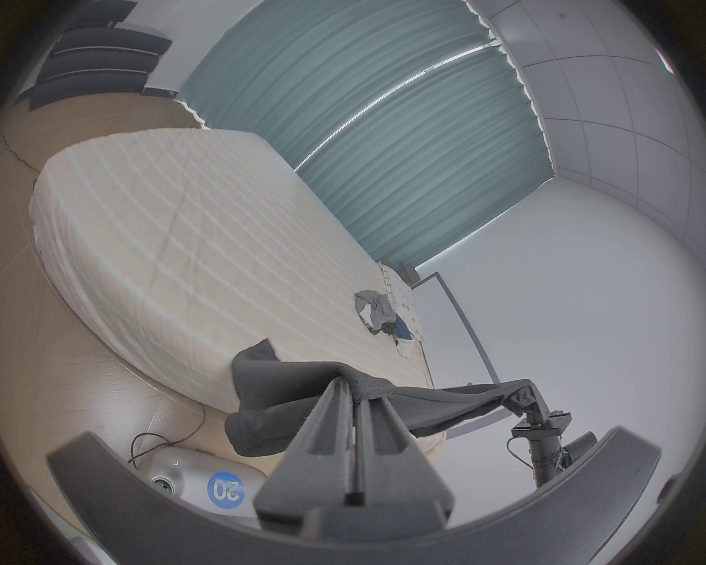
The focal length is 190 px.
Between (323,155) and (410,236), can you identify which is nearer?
(323,155)

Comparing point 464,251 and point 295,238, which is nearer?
point 295,238

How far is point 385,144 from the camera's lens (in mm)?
1490

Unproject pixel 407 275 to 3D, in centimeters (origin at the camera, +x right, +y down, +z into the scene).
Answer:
(62.9, -7.2, 212.6)

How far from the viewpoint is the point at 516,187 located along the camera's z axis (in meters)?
1.62

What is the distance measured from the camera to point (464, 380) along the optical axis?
3.518 ft

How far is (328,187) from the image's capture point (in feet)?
5.68

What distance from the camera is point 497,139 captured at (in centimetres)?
134.7

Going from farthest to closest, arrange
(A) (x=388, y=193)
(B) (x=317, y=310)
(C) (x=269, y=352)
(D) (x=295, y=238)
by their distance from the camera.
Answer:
(A) (x=388, y=193) > (D) (x=295, y=238) > (B) (x=317, y=310) > (C) (x=269, y=352)

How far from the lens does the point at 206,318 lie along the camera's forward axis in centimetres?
33.1

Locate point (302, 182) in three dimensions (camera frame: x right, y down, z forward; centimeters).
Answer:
(-38.9, -78.5, 137.8)

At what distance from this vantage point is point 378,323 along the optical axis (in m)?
0.91

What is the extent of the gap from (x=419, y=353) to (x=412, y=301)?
557 mm

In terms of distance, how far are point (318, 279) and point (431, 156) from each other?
165.8 centimetres

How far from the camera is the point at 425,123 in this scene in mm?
1353

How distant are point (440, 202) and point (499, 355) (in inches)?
60.51

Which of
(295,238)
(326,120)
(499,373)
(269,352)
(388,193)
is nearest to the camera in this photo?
(269,352)

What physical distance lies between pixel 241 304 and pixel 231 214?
328 mm

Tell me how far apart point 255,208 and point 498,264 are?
1.90m

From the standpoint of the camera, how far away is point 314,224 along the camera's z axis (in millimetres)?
1098

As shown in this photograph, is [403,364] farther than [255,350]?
Yes

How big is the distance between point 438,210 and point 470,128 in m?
0.92

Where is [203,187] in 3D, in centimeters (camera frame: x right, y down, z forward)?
(-47.7, -30.3, 47.6)
